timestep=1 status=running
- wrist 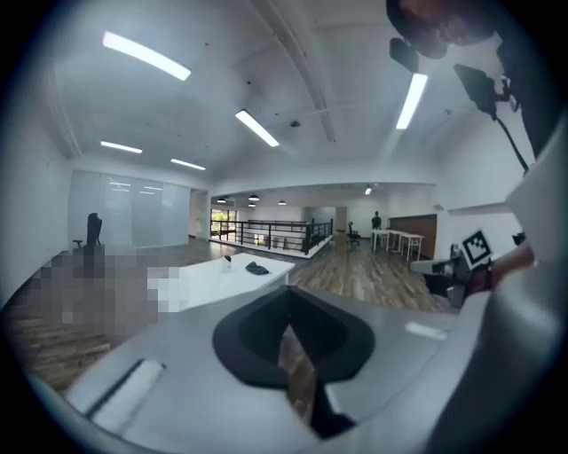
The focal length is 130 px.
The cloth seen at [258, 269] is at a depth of 0.84 meters.
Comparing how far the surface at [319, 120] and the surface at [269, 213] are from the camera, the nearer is the surface at [319, 120].
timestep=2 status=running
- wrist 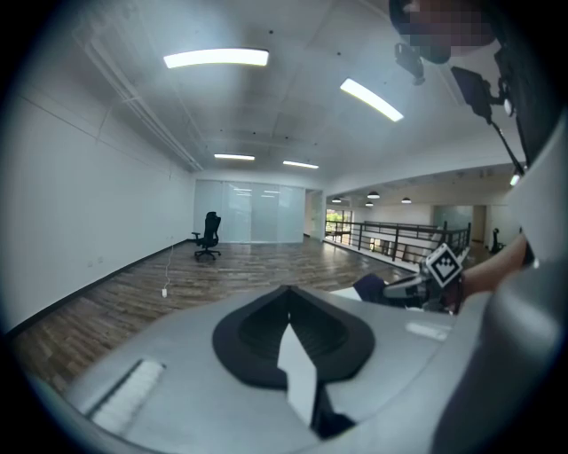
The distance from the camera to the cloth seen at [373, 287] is 0.28 meters.
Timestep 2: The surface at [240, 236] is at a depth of 4.44 meters.
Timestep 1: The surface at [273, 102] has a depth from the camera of 2.13 meters.
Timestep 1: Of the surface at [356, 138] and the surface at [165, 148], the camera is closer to the surface at [356, 138].
